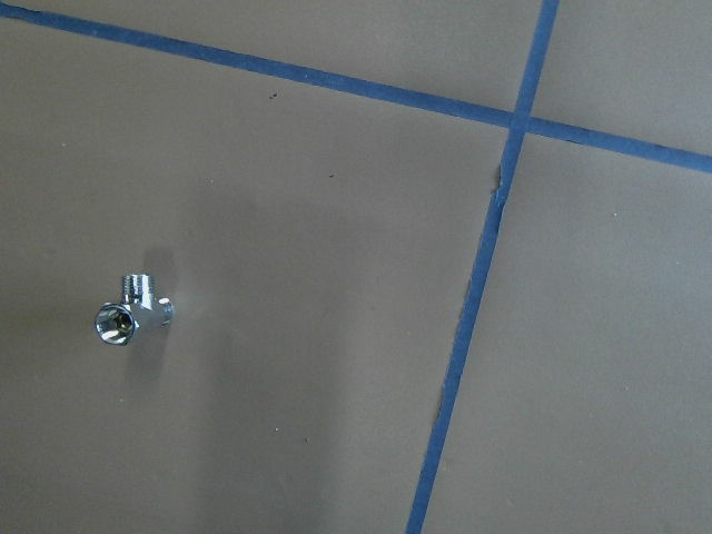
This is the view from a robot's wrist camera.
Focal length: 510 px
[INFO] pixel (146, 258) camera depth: 351 millimeters
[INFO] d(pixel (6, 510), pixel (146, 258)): 212 millimeters
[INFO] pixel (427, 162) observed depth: 335 millimeters
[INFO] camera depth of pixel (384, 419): 346 millimeters
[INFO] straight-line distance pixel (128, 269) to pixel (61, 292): 51 millimeters
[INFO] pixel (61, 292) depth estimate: 357 millimeters
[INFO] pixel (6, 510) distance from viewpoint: 368 millimeters
